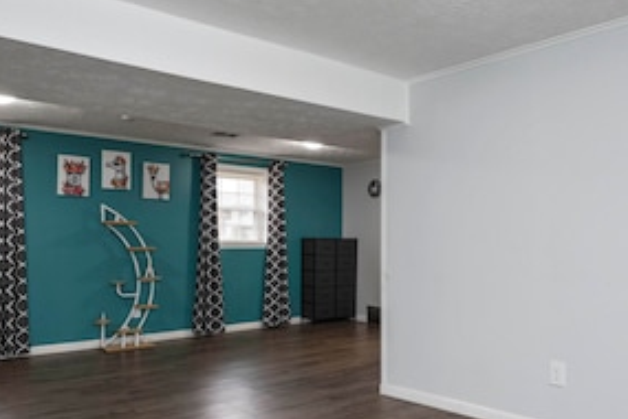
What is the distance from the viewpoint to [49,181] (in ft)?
20.0

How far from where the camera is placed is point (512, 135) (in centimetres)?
358

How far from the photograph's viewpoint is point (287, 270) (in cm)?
794

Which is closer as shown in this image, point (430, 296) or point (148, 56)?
point (148, 56)

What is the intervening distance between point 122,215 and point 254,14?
4.15 metres

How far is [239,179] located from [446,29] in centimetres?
496

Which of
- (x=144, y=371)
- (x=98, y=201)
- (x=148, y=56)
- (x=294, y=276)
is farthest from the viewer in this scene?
(x=294, y=276)

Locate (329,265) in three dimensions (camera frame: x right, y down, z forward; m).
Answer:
(0.24, 0.85, 8.09)

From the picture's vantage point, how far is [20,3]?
8.68 ft

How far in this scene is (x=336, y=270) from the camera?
816 centimetres

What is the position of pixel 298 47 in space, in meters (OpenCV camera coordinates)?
(-0.09, -0.98, 3.57)

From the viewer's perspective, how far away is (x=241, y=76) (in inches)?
132

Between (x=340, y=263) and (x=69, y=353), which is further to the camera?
(x=340, y=263)

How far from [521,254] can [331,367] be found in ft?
8.06

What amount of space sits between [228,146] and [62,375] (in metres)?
3.33

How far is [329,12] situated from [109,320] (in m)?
4.71

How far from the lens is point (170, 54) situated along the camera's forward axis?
3.09 meters

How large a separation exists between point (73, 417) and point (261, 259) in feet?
13.9

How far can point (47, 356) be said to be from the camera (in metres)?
5.81

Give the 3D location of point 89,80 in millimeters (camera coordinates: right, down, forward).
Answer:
(-1273, -714, 3308)

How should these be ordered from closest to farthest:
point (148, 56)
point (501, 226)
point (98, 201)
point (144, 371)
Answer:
point (148, 56) < point (501, 226) < point (144, 371) < point (98, 201)

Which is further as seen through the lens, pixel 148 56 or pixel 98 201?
pixel 98 201

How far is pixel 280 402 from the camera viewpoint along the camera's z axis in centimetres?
405
